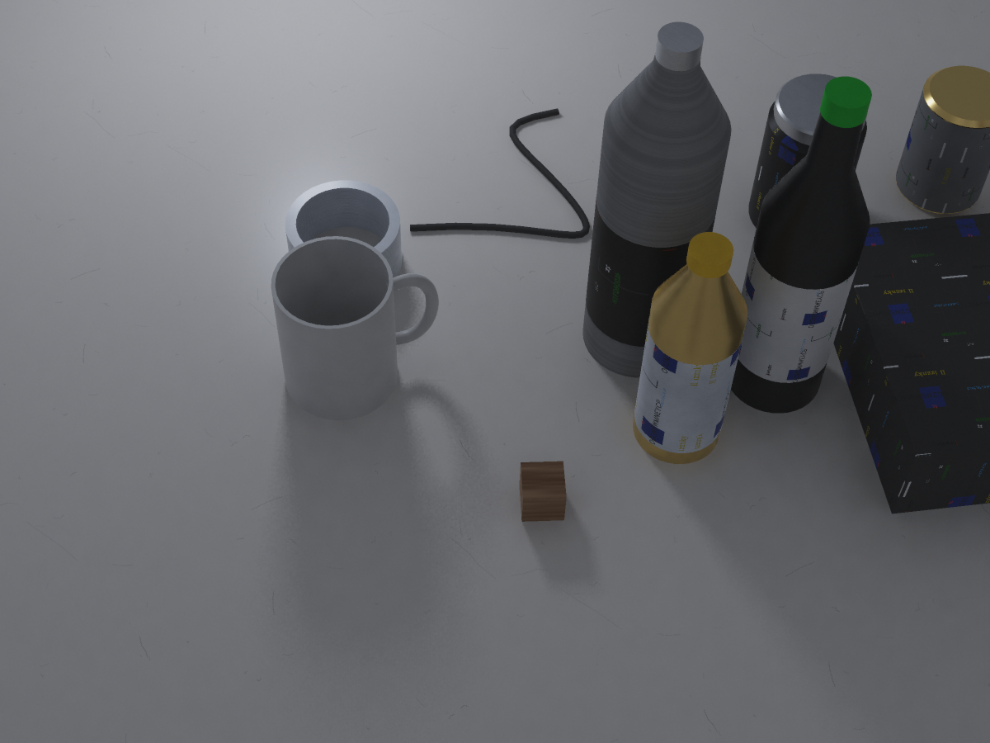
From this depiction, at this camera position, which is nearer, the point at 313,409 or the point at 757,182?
the point at 313,409

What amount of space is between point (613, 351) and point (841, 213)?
0.23 m

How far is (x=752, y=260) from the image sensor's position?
111.5 cm

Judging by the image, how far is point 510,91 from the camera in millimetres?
1423

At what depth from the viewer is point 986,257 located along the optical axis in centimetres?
120.6

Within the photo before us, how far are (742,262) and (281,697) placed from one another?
534 millimetres

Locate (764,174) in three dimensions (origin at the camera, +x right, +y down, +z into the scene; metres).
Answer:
(0.222, -0.162, 1.272)

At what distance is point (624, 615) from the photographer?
1099 mm

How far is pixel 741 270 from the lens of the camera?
1297 millimetres

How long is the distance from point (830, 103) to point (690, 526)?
0.33 m

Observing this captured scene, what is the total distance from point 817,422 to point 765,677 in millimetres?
226

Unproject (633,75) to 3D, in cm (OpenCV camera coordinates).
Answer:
(12.9, -27.6, 143.9)

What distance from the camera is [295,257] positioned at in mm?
1156

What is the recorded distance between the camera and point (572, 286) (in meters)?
1.28

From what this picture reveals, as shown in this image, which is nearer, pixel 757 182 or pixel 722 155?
pixel 722 155

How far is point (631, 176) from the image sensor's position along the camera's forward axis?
41.61 inches

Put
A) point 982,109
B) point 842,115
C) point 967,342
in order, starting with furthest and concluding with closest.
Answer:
point 982,109, point 967,342, point 842,115
